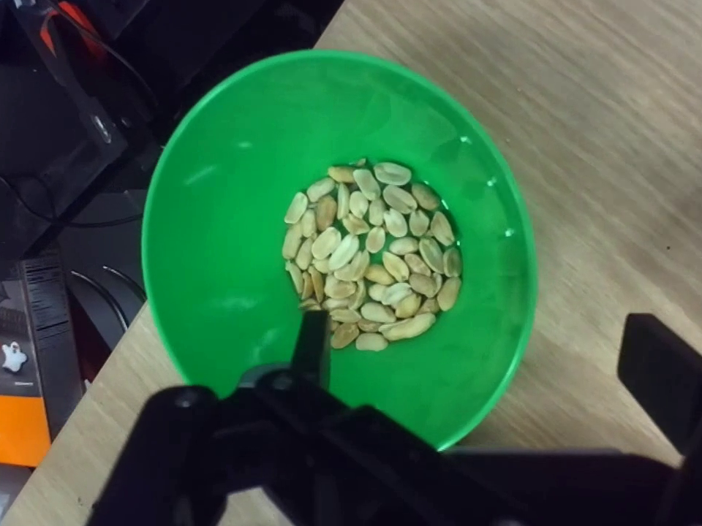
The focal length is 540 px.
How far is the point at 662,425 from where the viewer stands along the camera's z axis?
134mm

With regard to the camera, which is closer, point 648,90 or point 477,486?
point 477,486

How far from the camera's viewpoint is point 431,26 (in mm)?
245

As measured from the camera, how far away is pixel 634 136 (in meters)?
0.223

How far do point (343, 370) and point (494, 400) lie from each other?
0.093 metres

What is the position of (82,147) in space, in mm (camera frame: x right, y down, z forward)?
(-170, -73, 351)

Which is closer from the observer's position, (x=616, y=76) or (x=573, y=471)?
(x=573, y=471)

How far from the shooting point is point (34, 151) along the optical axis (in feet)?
1.205

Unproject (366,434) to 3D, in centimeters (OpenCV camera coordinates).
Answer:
(0.3, 2.9, 9.1)

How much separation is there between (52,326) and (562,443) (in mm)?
539

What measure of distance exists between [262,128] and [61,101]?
0.648 feet

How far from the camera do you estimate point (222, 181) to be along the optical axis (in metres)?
0.239

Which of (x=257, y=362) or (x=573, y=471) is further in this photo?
(x=257, y=362)

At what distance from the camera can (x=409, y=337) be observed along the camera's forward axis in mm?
261

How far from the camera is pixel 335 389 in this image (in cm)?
25.4

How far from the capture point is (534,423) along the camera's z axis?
0.255m

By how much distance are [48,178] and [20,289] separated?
25.6 cm

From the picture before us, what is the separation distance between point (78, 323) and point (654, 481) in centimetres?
65.7

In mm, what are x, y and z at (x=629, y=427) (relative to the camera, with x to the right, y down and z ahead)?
(128, 76, 240)

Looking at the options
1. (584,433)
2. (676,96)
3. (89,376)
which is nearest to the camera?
(676,96)

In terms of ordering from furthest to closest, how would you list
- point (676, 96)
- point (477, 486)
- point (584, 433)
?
point (584, 433)
point (676, 96)
point (477, 486)

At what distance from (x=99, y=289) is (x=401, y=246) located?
543 mm

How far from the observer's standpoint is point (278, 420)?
0.107 metres
